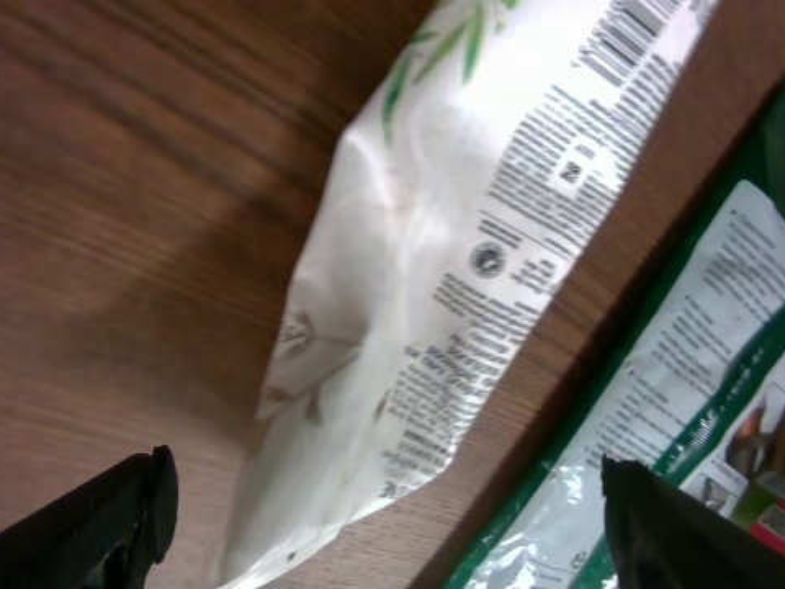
- With a tolerance of 0.03 m, is the gripper pointed at the packet near [494, 138]? (yes/no)
- no
- With a tolerance of 0.05 m, is the gripper pointed at the barcode near [619, 46]? (yes/no)
- no
- if the hand moves 0.06 m straight ahead, does it still fall short of the packet near [494, 138]
(yes/no)
- no
